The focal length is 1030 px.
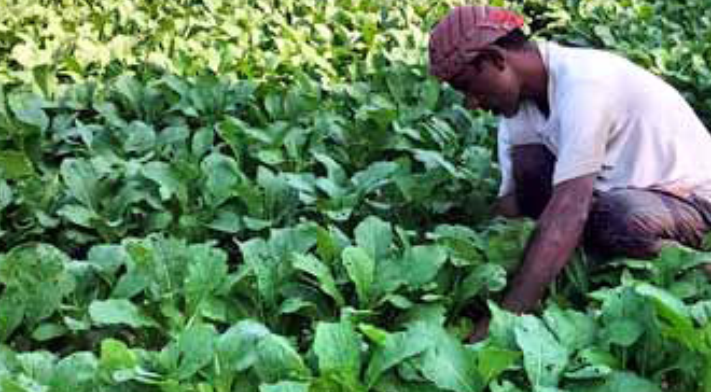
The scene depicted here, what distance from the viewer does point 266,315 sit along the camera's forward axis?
3.31m

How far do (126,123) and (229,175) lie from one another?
1201mm

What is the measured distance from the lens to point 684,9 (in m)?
7.62

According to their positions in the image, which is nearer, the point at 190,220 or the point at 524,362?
the point at 524,362

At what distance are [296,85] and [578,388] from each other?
3242 millimetres

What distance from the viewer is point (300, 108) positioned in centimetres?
524

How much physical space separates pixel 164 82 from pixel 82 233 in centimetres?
152

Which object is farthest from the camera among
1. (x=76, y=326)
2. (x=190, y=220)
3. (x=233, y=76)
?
(x=233, y=76)

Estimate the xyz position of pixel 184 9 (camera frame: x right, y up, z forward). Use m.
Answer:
(-1.19, 1.31, 7.53)

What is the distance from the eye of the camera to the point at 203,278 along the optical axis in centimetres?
319

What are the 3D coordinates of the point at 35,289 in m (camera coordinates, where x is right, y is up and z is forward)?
(-0.96, -0.29, 3.24)

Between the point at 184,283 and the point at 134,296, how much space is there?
0.71 feet

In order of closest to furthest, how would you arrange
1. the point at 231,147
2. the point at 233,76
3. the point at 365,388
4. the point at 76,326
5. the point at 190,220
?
the point at 365,388
the point at 76,326
the point at 190,220
the point at 231,147
the point at 233,76

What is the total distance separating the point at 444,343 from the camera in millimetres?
2700

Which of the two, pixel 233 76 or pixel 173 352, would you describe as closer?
pixel 173 352

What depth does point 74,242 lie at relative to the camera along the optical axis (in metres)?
4.14

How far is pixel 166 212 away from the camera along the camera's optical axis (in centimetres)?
407

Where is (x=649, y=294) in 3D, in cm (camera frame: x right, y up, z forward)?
(79, -26, 271)

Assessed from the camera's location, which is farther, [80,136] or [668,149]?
[80,136]

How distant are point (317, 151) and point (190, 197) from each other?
2.25 feet

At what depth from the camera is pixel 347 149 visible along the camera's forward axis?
4.81 meters

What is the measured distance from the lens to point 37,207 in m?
4.14

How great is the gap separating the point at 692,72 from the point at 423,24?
2.08m
